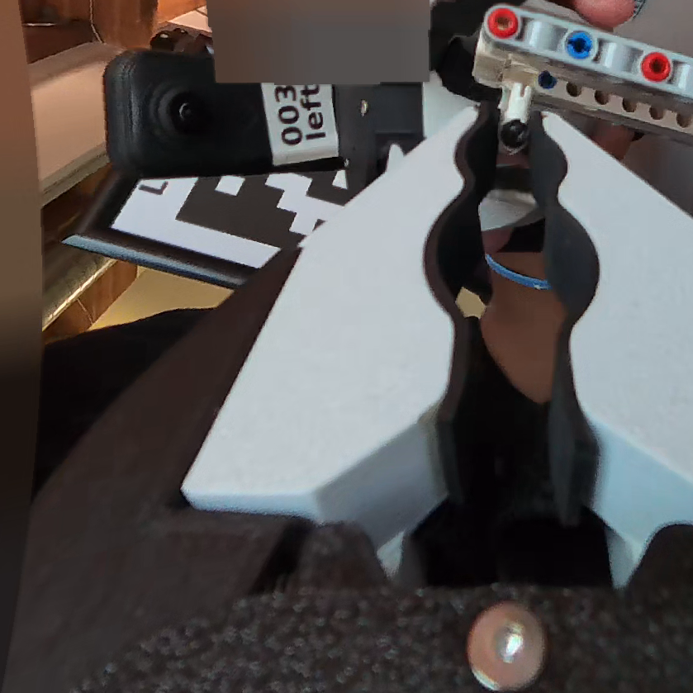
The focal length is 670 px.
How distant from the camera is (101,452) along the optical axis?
0.081 m

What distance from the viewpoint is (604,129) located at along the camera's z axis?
8.06 inches

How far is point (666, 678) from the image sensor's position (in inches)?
1.99

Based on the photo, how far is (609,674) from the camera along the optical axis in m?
0.052

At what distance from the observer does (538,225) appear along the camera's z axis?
22.4 centimetres

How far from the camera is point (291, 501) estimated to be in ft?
0.236

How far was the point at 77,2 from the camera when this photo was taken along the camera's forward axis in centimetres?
413.3

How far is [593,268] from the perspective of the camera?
87 mm
